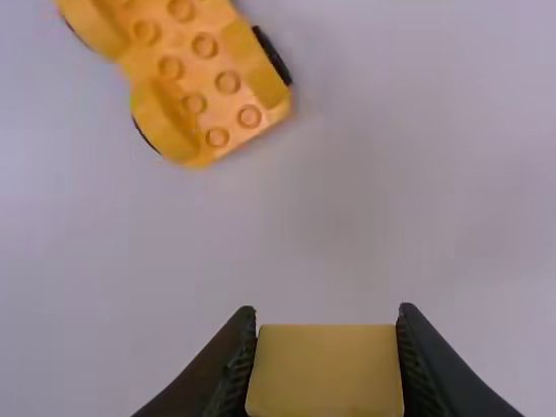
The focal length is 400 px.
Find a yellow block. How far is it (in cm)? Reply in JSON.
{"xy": [315, 372], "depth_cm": 8.3}
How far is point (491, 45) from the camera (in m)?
0.17
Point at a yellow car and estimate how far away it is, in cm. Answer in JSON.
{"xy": [145, 0], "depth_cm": 14.8}
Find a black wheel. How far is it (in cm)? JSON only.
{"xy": [287, 75], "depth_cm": 16.5}
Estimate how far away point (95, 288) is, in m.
0.19
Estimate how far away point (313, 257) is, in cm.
19.1
